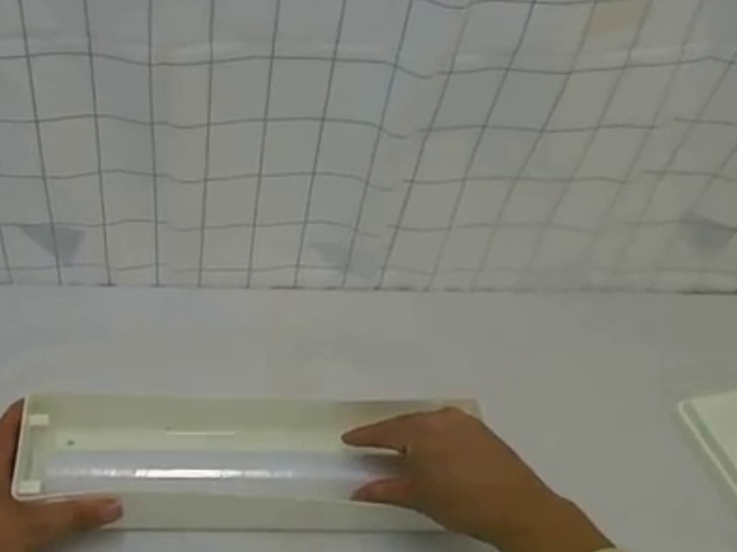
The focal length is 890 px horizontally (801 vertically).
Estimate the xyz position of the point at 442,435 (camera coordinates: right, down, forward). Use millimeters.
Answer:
(45, 112, 636)

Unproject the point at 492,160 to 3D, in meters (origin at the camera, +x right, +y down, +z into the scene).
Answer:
(0.099, -0.104, 0.742)

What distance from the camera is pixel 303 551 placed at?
2.212 feet

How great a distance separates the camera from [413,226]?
0.796 metres

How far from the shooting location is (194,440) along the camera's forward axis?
70.2 cm

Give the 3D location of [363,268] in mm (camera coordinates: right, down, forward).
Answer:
(-6, -9, 833)

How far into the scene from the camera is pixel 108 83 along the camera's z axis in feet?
1.998

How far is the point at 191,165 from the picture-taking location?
0.691 metres

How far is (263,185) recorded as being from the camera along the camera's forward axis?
0.723 m

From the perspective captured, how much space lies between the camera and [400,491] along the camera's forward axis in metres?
0.663

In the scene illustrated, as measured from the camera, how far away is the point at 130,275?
31.58 inches

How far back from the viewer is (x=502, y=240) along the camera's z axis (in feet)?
2.737
